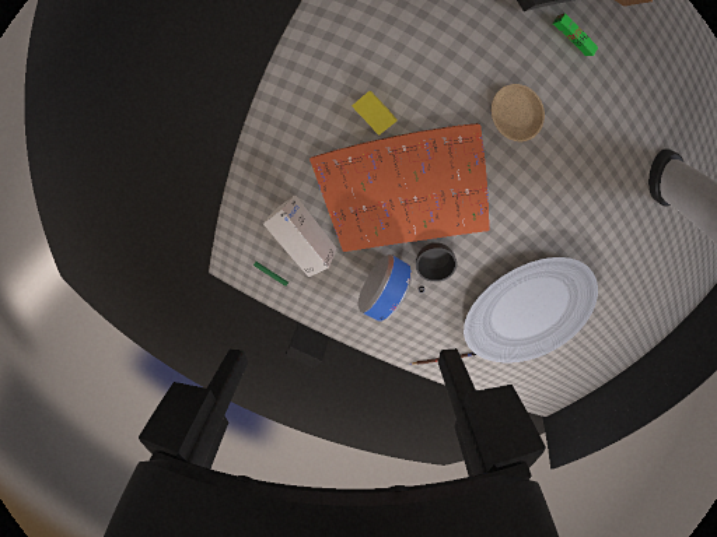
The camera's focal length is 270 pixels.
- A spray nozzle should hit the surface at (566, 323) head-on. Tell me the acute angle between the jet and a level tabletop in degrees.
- 68 deg.
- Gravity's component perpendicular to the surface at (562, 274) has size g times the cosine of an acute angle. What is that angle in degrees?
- 20 deg.
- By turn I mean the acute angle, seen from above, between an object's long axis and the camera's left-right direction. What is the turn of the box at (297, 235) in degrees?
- 56 deg.
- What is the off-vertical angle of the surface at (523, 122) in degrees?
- 88 deg.
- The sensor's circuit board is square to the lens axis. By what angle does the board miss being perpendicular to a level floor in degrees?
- 52 deg.
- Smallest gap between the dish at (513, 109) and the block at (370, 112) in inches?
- 4 in.
